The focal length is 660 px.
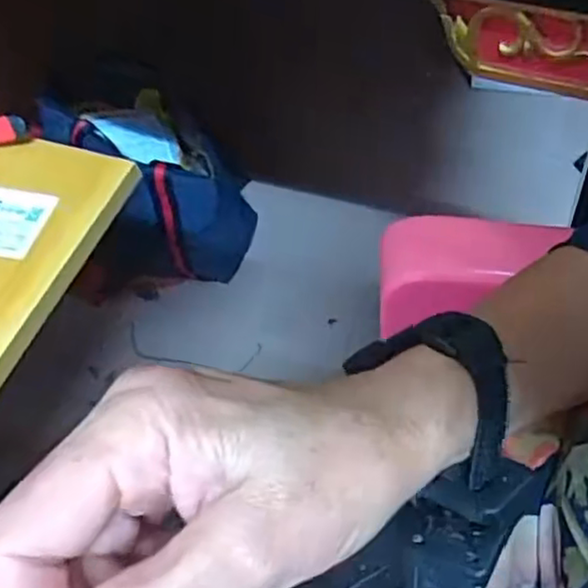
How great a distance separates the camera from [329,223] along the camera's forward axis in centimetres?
105.9

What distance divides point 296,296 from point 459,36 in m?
0.708

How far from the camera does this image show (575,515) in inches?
10.04

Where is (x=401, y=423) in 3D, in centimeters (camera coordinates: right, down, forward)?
(3.4, 3.8, 19.6)

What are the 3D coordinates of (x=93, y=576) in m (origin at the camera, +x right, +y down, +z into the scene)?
(-0.051, 0.076, 0.195)

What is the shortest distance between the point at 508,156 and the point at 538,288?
0.833 metres

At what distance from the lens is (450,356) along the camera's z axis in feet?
0.723

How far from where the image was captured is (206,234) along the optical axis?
0.894 m

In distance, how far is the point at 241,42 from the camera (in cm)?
90.0

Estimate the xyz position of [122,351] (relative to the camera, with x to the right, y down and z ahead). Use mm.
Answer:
(-226, 80, 1010)

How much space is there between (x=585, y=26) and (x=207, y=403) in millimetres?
277

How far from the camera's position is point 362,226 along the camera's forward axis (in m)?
1.053

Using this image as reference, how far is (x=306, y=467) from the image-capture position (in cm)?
17.4

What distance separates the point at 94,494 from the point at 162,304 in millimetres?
866

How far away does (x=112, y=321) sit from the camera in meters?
1.011

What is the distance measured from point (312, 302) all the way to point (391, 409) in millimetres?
857

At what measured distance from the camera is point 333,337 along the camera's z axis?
3.458 feet

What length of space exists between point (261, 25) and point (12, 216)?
1.668 feet
